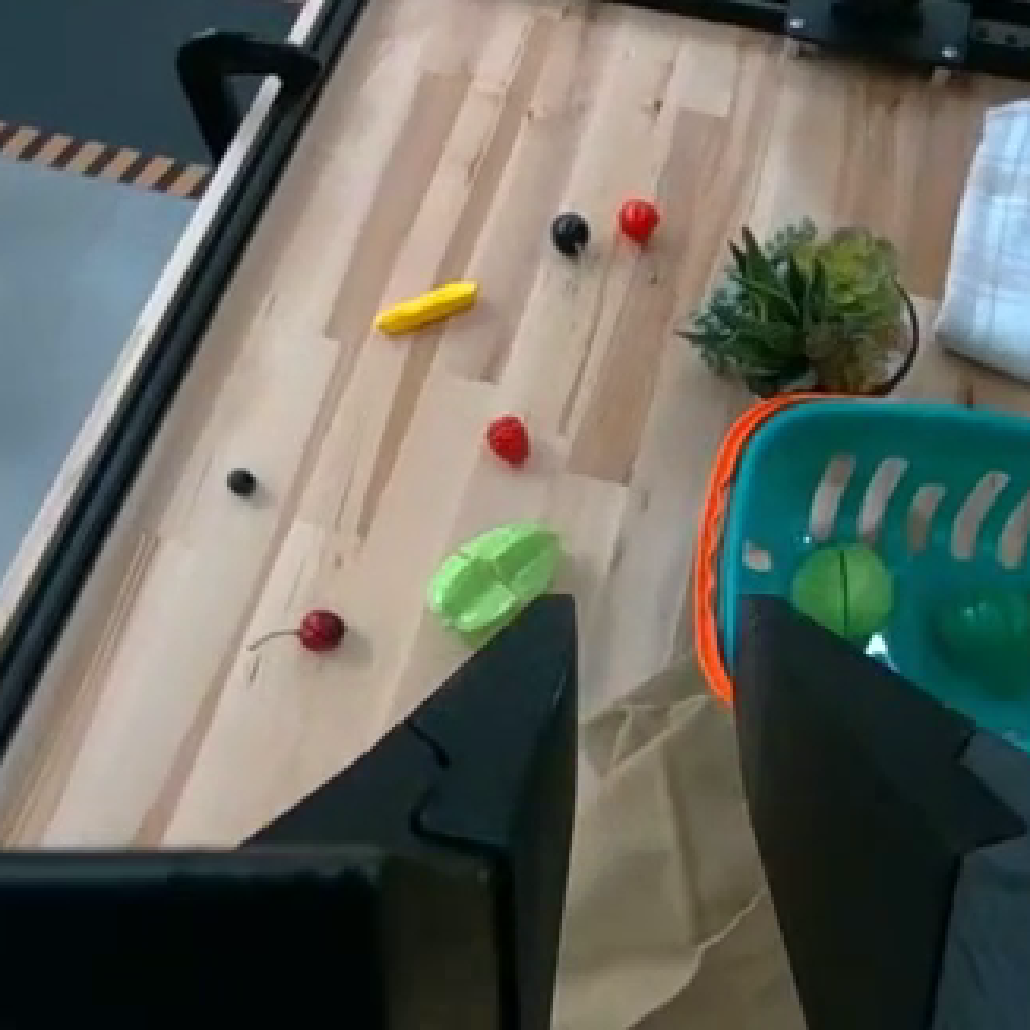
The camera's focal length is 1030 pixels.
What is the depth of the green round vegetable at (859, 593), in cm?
52.0
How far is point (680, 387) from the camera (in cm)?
62.1
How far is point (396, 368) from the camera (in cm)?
62.2
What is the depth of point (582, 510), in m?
0.586
